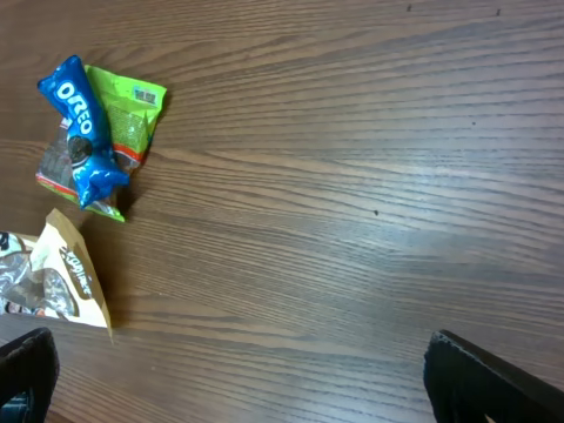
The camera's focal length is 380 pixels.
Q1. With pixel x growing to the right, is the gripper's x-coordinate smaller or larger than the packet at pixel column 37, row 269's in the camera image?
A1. Larger

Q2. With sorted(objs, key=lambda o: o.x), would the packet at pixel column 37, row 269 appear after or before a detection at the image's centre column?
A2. Before

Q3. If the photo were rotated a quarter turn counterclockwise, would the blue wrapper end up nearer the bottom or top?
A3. Bottom

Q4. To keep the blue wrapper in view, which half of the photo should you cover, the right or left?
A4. Right

